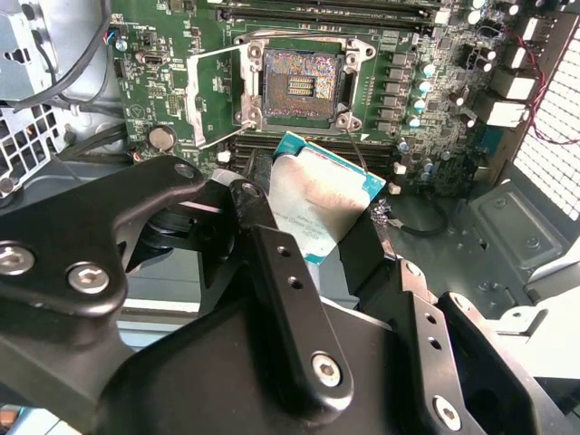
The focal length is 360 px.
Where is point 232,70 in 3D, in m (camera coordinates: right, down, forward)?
(-0.043, -0.110, 0.271)

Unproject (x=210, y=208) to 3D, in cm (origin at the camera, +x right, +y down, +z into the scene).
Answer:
(-2.4, -0.2, 10.9)

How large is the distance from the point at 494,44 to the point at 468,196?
12.2 cm

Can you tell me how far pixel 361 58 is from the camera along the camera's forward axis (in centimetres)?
26.1

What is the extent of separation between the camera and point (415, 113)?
0.939ft

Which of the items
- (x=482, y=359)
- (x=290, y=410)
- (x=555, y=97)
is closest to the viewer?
(x=290, y=410)

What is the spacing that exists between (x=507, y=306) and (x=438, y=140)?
148 mm

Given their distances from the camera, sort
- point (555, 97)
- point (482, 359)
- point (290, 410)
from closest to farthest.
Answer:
point (290, 410), point (482, 359), point (555, 97)

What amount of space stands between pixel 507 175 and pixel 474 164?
0.027 m

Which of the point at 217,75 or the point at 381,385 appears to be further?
the point at 217,75

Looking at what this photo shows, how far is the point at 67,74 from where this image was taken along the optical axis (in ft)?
0.715

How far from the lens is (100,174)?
0.325 m

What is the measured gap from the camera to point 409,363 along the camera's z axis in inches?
3.09

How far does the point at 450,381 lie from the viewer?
0.247 ft

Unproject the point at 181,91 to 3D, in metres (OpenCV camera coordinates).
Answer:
(-0.084, -0.097, 0.281)

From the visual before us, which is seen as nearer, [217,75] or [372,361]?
[372,361]

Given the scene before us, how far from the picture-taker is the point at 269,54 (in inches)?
10.26

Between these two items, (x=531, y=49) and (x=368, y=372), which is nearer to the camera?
(x=368, y=372)

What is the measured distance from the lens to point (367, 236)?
13.4 centimetres

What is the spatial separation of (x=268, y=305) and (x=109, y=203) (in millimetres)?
43

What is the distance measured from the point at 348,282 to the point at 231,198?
0.055 metres

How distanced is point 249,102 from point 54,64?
16.1cm

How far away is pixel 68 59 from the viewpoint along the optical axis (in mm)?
281
